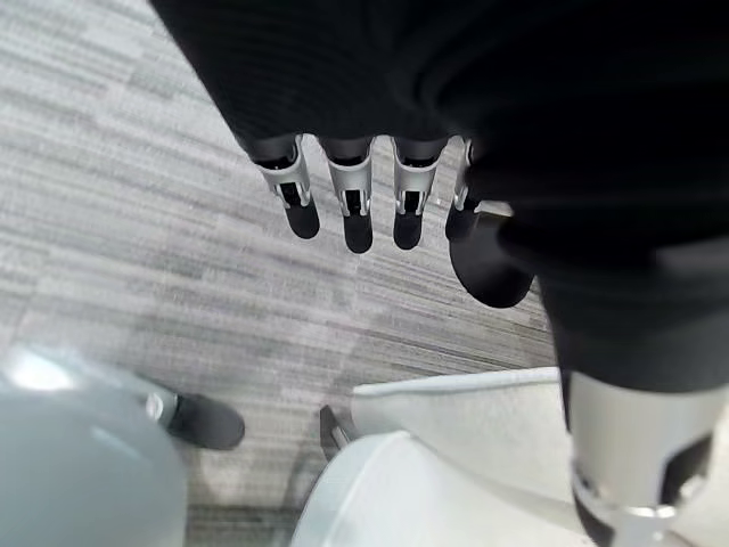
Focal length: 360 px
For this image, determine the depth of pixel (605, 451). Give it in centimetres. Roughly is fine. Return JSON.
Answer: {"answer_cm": 7}
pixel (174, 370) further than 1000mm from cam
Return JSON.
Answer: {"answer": false}
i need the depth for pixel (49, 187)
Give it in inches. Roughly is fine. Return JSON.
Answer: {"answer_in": 20}
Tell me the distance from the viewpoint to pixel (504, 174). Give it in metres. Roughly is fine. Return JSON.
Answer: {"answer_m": 0.06}
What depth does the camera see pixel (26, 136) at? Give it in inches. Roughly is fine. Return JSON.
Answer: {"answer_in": 20}
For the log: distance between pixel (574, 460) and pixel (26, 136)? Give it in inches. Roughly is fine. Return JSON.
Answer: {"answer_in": 29}
